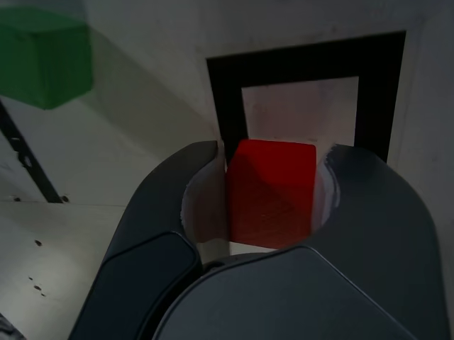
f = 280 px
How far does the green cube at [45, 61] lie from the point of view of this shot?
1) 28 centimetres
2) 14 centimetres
2
